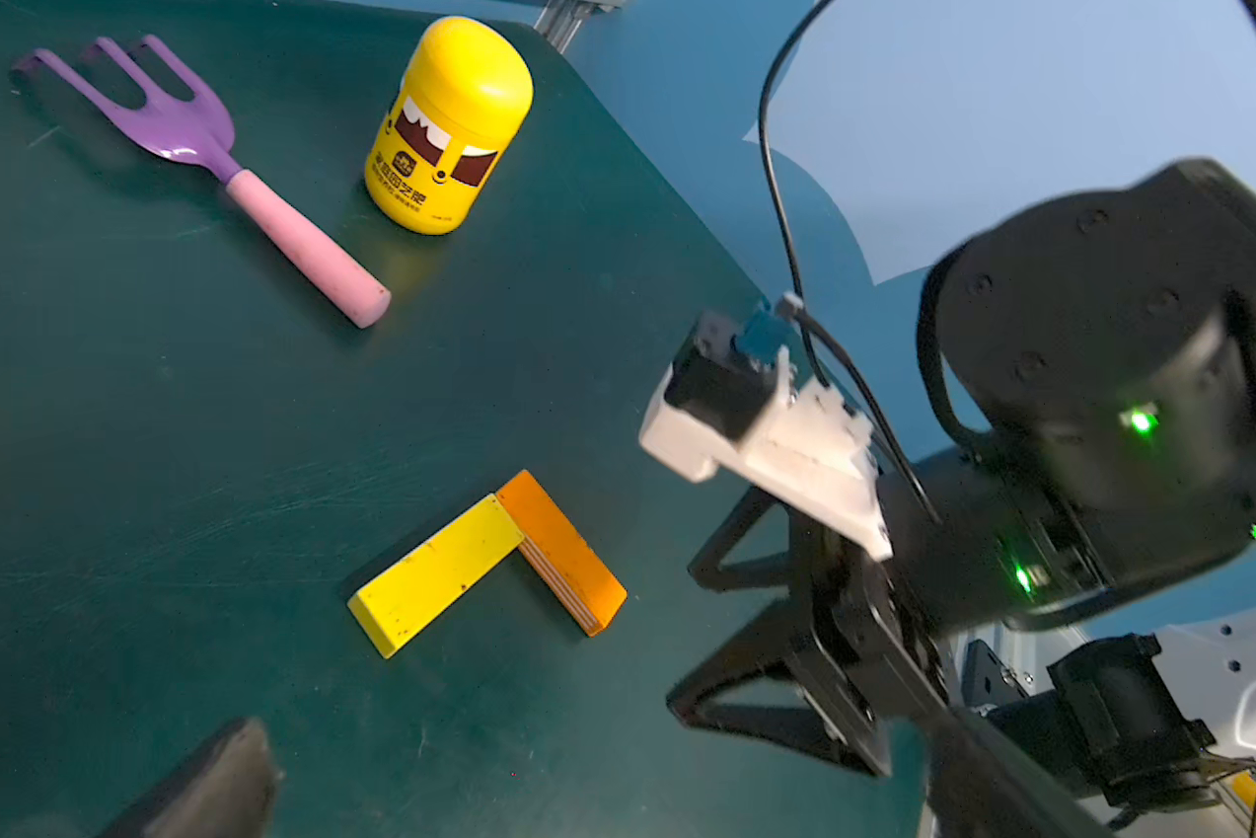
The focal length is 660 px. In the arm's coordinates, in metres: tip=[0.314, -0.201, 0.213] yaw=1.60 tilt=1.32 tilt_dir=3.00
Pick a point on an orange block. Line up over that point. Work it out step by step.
Orange block: pixel (554, 545)
Spot straight below the gripper: below the picture
Offset right in the picture ≈ 0.095 m
Offset up in the picture ≈ 0.140 m
Picture right, in the arm's axes = (cos(yaw), sin(yaw)) = (cos(1.60), sin(1.60)) = (-0.029, 1.000)
Picture up, in the arm's axes = (-sin(yaw), cos(yaw)) = (-1.000, -0.029)
Move = offset right * picture right + offset up * picture up = 0.095 * (-0.029, 1.000) + 0.140 * (-1.000, -0.029) = (-0.143, 0.091) m
New position = tip + move = (0.314, -0.201) + (-0.143, 0.091) = (0.171, -0.110) m
Distance to move = sqrt((-0.143)^2 + 0.091^2) = 0.169 m
Lined up before moving (within 0.02 m)? 0.169 >= 0.02, so no
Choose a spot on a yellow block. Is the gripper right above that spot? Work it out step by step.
Yellow block: pixel (409, 594)
Spot straight below the gripper: below the picture
Offset right in the picture ≈ 0.026 m
Offset up in the picture ≈ 0.098 m
Picture right, in the arm's axes = (cos(yaw), sin(yaw)) = (cos(1.60), sin(1.60)) = (-0.029, 1.000)
Picture up, in the arm's axes = (-sin(yaw), cos(yaw)) = (-1.000, -0.029)
Move = offset right * picture right + offset up * picture up = 0.026 * (-0.029, 1.000) + 0.098 * (-1.000, -0.029) = (-0.099, 0.023) m
New position = tip + move = (0.314, -0.201) + (-0.099, 0.023) = (0.215, -0.178) m
Distance to move = sqrt((-0.099)^2 + 0.023^2) = 0.102 m
Lined up (within 0.02 m)? 0.102 >= 0.02, so no
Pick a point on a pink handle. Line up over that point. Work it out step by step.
Pink handle: pixel (344, 281)
Spot straight below the gripper: below the picture
Offset right in the picture ≈ -0.044 m
Offset up in the picture ≈ 0.234 m
Picture right, in the arm's axes = (cos(yaw), sin(yaw)) = (cos(1.60), sin(1.60)) = (-0.029, 1.000)
Picture up, in the arm's axes = (-sin(yaw), cos(yaw)) = (-1.000, -0.029)
Move = offset right * picture right + offset up * picture up = -0.044 * (-0.029, 1.000) + 0.234 * (-1.000, -0.029) = (-0.233, -0.051) m
New position = tip + move = (0.314, -0.201) + (-0.233, -0.051) = (0.081, -0.252) m
Distance to move = sqrt((-0.233)^2 + (-0.051)^2) = 0.239 m
Lined up before moving (within 0.02 m)? 0.239 >= 0.02, so no
